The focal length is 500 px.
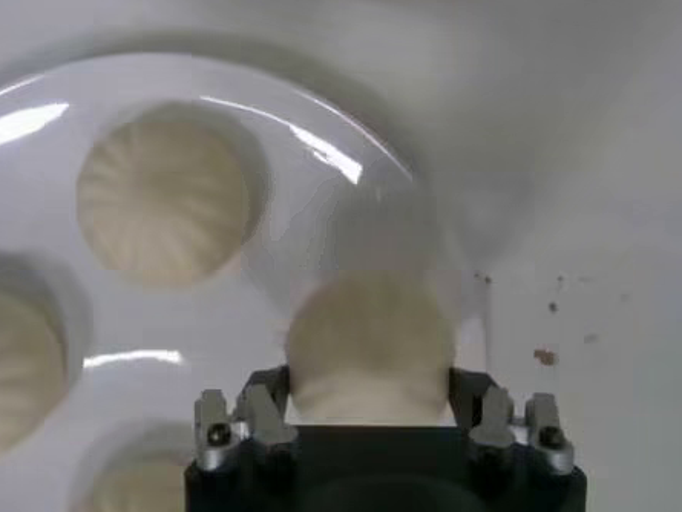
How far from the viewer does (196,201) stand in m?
0.227

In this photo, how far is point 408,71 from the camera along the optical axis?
0.922 feet

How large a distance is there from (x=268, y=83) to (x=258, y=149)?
3.2 centimetres

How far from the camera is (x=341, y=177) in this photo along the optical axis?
260mm

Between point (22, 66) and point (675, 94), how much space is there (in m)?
0.370

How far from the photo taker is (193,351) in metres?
0.263

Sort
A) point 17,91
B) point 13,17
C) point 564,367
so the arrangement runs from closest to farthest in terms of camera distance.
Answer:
point 17,91 → point 13,17 → point 564,367

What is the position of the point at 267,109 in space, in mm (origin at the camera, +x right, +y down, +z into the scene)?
(-36, -72, 248)

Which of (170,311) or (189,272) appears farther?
(170,311)

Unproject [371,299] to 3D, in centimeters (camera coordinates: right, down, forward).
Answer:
(1.4, 2.0, 23.2)

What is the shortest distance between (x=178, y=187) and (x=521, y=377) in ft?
0.713

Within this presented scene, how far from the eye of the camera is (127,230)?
0.731ft

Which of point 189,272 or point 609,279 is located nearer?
point 189,272

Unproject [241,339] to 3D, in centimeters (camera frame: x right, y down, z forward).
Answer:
(-5.3, 4.4, 26.7)

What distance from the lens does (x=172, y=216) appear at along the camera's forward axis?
0.734 ft

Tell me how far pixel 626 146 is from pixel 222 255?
24.6 centimetres

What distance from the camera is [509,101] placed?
29.0cm

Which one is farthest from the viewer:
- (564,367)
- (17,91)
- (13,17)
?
(564,367)

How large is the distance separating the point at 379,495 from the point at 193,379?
6.27 inches

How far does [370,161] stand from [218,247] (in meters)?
0.088

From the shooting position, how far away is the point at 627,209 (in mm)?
302

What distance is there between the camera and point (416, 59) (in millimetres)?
282
